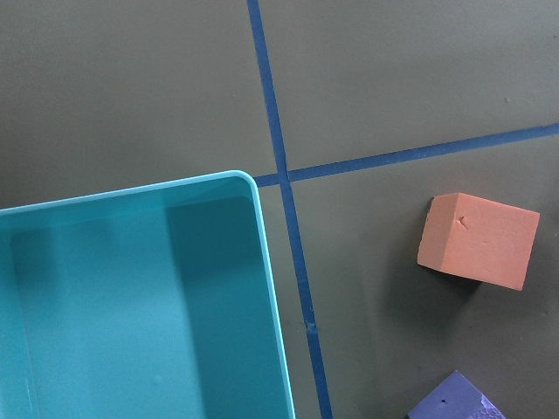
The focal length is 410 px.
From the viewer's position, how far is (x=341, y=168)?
14.18 inches

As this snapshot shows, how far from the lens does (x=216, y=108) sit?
360 mm

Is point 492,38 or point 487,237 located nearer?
point 487,237

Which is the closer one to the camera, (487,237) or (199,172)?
(487,237)

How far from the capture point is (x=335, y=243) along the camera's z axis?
0.360 metres

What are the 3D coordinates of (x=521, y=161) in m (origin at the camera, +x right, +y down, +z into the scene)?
(0.215, -0.044, 0.360)

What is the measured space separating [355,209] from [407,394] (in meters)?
0.171

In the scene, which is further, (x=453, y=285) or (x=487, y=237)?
(x=453, y=285)

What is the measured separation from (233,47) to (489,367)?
1.192 ft

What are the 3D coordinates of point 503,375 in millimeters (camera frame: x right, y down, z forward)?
(199, 146, 360)

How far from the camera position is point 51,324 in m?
0.358

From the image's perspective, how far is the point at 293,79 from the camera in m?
0.361

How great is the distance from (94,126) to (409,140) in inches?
10.99

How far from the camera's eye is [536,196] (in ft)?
1.180

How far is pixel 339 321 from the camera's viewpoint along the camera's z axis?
0.360 meters

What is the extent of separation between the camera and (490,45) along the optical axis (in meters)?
0.360

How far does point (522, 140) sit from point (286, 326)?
267 millimetres

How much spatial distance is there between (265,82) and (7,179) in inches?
9.68

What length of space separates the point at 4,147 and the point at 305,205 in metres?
0.273

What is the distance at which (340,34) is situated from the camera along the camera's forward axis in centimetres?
36.1

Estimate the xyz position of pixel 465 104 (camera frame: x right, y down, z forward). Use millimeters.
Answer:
(165, -96, 360)
